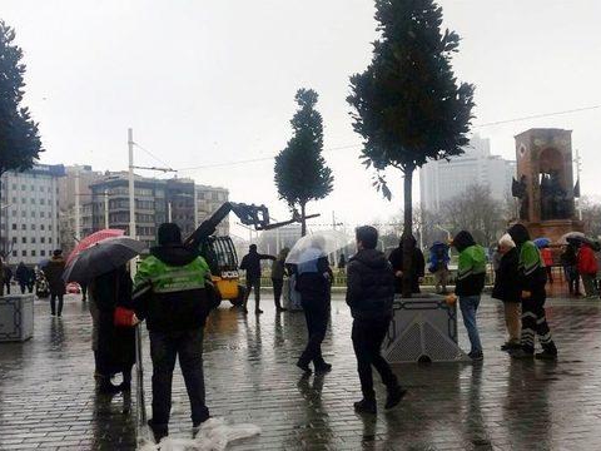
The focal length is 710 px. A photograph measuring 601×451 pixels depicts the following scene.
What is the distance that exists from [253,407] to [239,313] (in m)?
12.1

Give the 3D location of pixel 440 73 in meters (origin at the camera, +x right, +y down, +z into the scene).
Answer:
(2.02, -2.20, 10.22)

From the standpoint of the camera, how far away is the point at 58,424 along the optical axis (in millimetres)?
6560

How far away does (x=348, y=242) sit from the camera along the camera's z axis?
13.5m

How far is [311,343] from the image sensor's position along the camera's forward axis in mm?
8890

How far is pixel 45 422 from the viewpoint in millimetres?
6625

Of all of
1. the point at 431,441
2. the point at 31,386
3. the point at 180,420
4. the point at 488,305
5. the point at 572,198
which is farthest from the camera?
the point at 572,198

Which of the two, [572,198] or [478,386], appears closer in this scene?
[478,386]

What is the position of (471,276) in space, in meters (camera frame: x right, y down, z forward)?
(2.37, 0.70, 9.80)

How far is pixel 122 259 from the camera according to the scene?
7441mm

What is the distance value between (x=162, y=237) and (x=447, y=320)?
4.70 m

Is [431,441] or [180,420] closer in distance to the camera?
[431,441]

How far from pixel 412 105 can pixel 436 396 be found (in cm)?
446

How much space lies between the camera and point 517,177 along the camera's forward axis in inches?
1336

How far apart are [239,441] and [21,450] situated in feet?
5.69

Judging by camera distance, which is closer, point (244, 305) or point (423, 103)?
point (423, 103)

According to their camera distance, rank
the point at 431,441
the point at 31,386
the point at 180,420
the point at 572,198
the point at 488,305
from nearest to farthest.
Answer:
1. the point at 431,441
2. the point at 180,420
3. the point at 31,386
4. the point at 488,305
5. the point at 572,198

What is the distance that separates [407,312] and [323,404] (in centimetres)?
261

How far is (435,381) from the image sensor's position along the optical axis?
316 inches

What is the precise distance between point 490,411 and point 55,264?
15.7 metres

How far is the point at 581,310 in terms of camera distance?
16.4 metres

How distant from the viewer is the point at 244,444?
5657 millimetres

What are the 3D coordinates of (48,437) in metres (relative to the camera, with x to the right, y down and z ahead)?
(-2.15, 1.81, 6.07)
